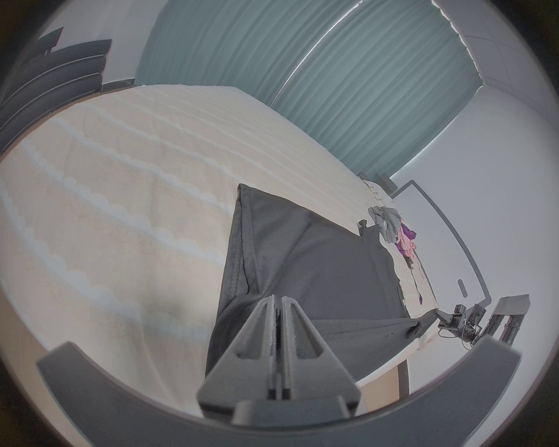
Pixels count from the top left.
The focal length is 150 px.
**Question:** Say whether pixel column 232, row 90 is located less than 200 cm from the camera that shot this.
**Answer:** Yep

**Question:** How do pixel column 265, row 226 and pixel column 169, row 346 compare, which is closer to the camera?
**Answer:** Pixel column 169, row 346

**Question:** How far off is pixel column 365, row 199 from whoever took this picture?
**Answer:** 91.0 cm

**Question:** How far into the scene is pixel column 375, row 198, counting from the camera?
**Answer:** 128.5 cm

